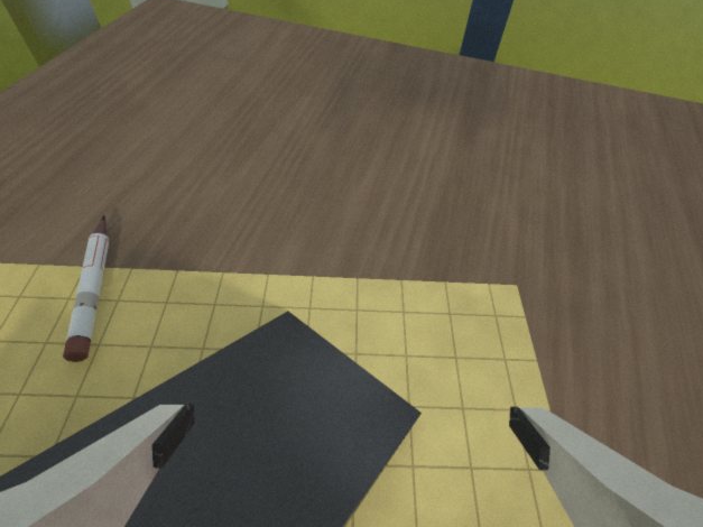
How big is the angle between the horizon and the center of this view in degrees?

approximately 53°

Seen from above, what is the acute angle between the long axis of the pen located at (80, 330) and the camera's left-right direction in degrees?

approximately 78°

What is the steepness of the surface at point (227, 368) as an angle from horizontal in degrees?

approximately 26°

